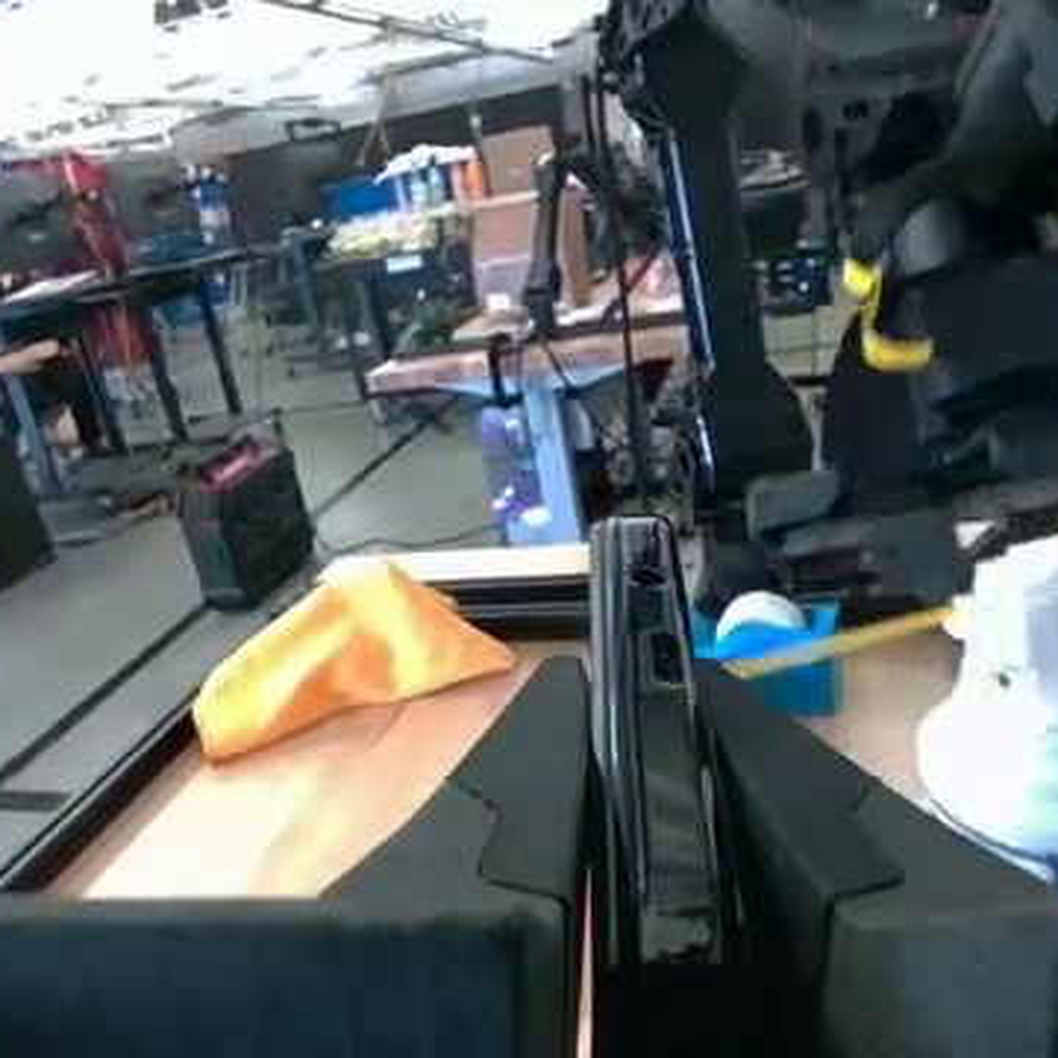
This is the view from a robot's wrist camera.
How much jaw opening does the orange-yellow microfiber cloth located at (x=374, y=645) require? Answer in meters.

The orange-yellow microfiber cloth located at (x=374, y=645): about 0.092 m.

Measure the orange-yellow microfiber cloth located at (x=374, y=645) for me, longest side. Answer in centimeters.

18.2 cm or so.

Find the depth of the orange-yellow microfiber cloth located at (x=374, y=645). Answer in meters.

0.665 m or so.

